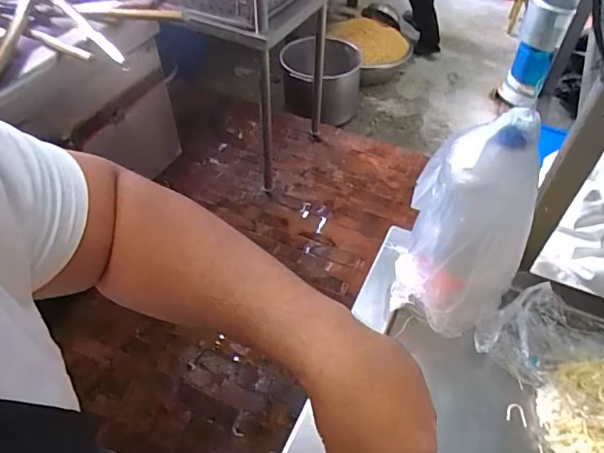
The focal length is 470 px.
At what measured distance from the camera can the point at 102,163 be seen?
362 millimetres

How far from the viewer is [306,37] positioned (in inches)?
84.29

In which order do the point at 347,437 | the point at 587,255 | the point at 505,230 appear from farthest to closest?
1. the point at 587,255
2. the point at 505,230
3. the point at 347,437

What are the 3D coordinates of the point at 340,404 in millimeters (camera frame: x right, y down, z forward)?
(25, 114, 294)

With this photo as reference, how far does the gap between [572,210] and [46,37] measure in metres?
1.16

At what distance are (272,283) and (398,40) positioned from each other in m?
2.55

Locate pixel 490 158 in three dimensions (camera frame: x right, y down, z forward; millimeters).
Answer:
(173, -62, 416)

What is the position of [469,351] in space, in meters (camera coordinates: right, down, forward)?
(0.219, 0.163, 0.588)

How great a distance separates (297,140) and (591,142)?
162.7 cm

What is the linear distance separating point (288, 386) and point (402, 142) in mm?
1582

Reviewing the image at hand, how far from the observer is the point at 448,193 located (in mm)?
456

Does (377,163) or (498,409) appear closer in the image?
(498,409)

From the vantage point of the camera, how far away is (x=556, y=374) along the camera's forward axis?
1.783 ft

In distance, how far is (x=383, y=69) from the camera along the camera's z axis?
2427mm

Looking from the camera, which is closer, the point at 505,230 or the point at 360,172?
the point at 505,230

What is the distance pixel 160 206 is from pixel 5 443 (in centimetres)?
19.4

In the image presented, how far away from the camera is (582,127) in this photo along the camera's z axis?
51.6 centimetres

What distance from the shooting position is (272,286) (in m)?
0.32

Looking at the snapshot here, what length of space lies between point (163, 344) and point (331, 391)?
1.26 meters

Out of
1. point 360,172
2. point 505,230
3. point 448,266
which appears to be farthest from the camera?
point 360,172

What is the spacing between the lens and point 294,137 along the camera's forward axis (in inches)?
82.69

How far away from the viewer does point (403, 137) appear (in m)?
2.44

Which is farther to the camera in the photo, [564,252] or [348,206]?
[348,206]
